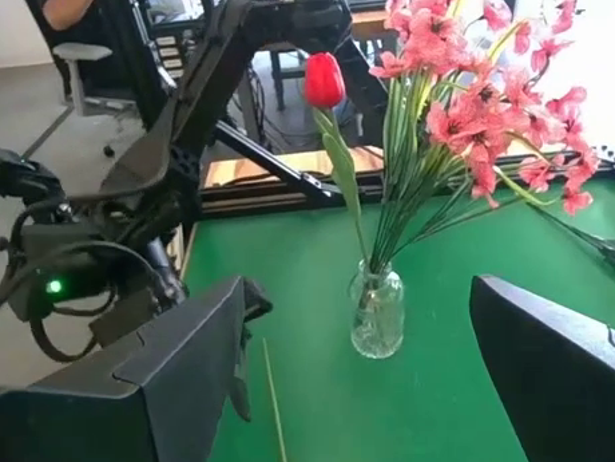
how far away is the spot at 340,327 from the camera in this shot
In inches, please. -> 21.9 in
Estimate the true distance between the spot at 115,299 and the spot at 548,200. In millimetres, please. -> 648 mm
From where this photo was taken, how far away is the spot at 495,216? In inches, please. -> 26.6 in
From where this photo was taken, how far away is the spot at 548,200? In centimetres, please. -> 69.2 cm
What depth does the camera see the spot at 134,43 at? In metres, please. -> 0.564 m
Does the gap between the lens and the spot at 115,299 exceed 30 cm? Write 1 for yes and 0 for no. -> 1
